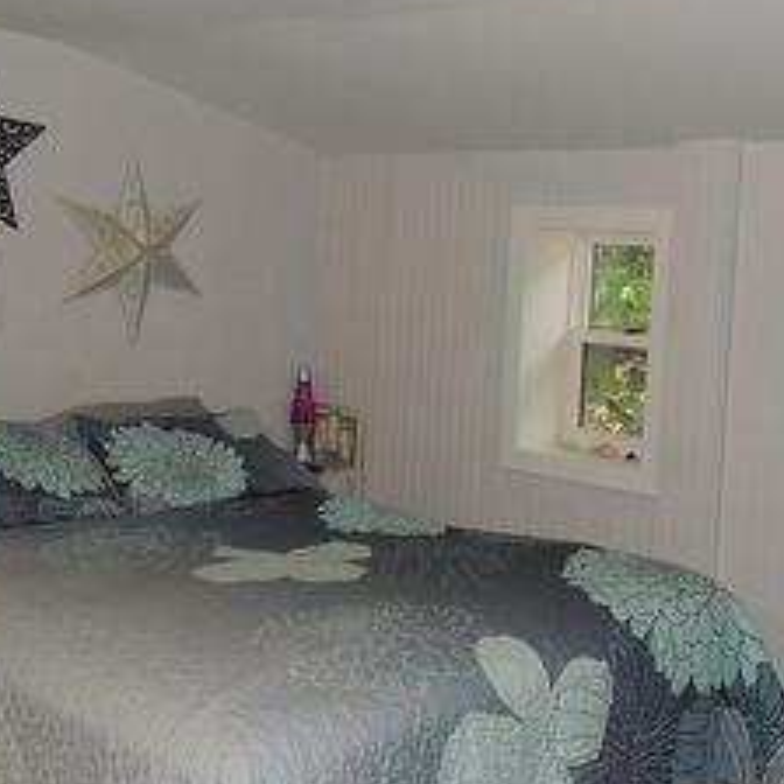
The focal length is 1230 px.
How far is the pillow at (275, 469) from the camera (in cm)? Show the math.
Opposite edges: (230, 439), (320, 490)
Actual size ≈ 32.7 cm
Size in pixels = √((320 − 230)² + (490 − 439)²) = 103 px
Depth = focal length × actual size / size in pixels = 1230 × 32.7 / 103 = 390.5 cm
